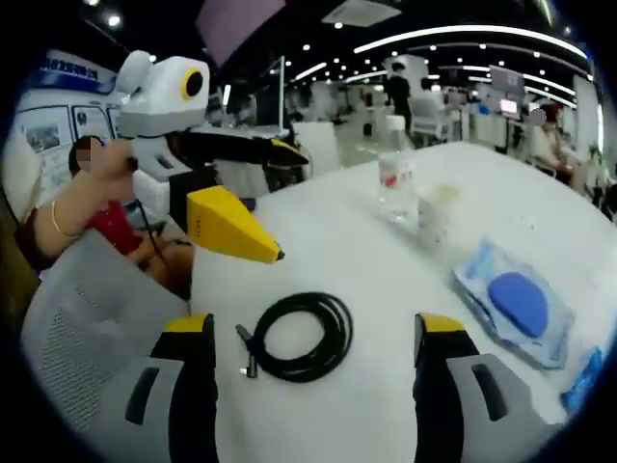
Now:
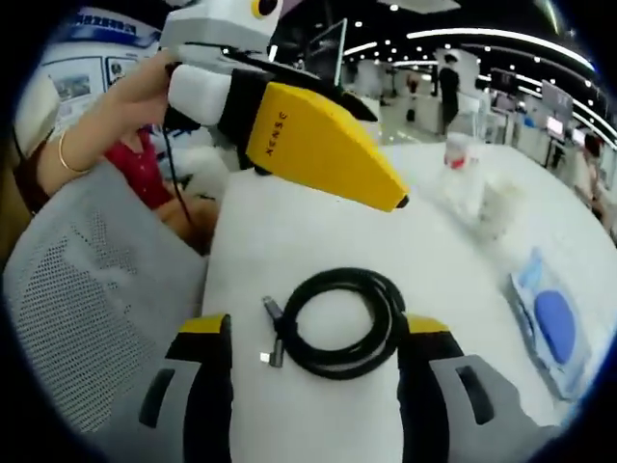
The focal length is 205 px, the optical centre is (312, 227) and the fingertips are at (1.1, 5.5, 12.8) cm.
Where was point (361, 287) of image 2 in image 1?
[311, 308]
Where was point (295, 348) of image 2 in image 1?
[265, 361]
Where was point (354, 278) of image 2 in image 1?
[306, 301]
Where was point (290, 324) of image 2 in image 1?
[259, 344]
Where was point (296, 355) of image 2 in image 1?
[266, 366]
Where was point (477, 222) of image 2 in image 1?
[418, 229]
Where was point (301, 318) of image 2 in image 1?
[267, 338]
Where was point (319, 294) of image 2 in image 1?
[280, 318]
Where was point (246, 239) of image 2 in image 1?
[219, 281]
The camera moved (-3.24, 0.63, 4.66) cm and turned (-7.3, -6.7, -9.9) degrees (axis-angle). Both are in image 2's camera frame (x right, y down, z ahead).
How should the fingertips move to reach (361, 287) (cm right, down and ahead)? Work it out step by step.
In image 1: (311, 308)
Lens distortion: too large to triangulate
Depth ~ 18.0 cm
Right of the camera ~ 4.5 cm
Down from the camera ~ 5.6 cm
Offset = (right, down, depth) - fingertips = (4.5, 5.6, 18.0) - (1.1, 5.5, 12.8) = (3.4, 0.1, 5.2) cm
Between the fingers? no
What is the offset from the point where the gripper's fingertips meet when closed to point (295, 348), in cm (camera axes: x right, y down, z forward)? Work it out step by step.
In image 1: (265, 361)
Lens distortion: too large to triangulate
Depth ~ 13.5 cm
Right of the camera ~ -1.3 cm
Down from the camera ~ 9.2 cm
Offset = (right, down, depth) - fingertips = (-1.3, 9.2, 13.5) - (1.1, 5.5, 12.8) = (-2.4, 3.7, 0.7) cm
Between the fingers? no
